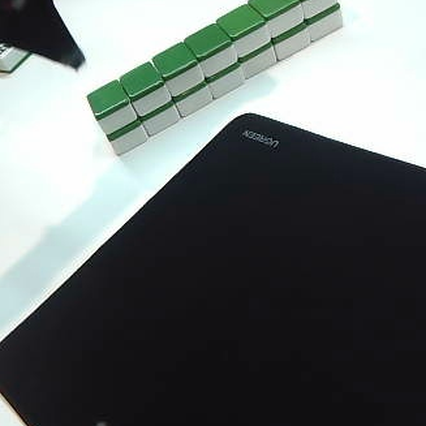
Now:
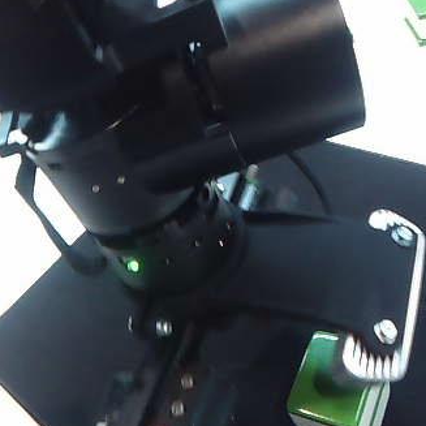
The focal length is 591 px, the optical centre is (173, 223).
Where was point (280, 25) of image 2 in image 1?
moved
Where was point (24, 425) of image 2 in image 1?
out of view
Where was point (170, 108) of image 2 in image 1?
moved
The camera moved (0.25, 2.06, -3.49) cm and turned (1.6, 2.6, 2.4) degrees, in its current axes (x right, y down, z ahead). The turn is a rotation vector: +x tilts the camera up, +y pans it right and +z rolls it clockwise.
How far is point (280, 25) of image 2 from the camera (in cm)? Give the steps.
In image 1: it moved, so can't triangulate
Estimated depth ≈ 16.7 cm
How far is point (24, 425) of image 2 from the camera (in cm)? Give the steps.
In image 1: out of view, so can't triangulate
Estimated depth ≈ 38.5 cm
